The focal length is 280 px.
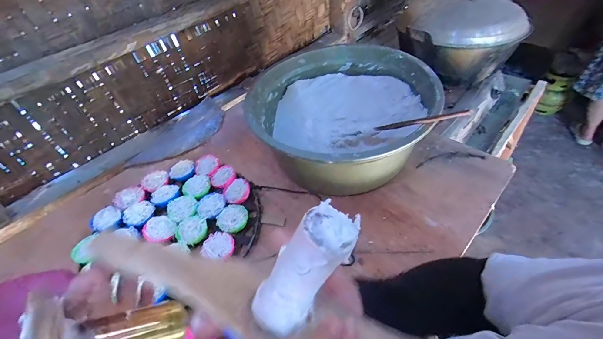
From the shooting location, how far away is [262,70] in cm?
107.5

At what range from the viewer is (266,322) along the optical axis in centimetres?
20.5

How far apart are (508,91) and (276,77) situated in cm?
97.2

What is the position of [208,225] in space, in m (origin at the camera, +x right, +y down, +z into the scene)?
(-0.190, 0.114, 0.575)

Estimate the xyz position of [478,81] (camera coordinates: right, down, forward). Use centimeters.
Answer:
(66.2, -32.7, 105.2)

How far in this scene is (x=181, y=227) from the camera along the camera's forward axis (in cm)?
56.2

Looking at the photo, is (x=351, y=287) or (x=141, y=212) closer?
(x=351, y=287)

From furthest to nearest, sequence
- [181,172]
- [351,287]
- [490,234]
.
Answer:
[490,234] > [181,172] > [351,287]

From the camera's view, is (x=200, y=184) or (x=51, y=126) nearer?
(x=200, y=184)

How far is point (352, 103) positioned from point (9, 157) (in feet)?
2.81

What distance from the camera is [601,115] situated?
140.5 centimetres

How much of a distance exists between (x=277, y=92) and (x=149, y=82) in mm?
400

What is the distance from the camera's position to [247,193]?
2.005ft

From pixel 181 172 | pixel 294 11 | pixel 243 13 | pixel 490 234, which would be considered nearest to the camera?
pixel 181 172

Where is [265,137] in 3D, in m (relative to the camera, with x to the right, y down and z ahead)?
(-0.069, -0.060, 0.537)

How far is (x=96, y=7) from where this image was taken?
682 millimetres

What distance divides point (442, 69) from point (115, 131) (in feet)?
3.61

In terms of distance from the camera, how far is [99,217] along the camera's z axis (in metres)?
0.59

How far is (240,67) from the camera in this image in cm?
101.2

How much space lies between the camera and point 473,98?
98.0cm

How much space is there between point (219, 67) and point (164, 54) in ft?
0.60

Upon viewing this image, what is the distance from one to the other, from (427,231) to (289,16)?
89.3cm

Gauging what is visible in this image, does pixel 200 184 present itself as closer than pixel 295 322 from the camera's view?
No
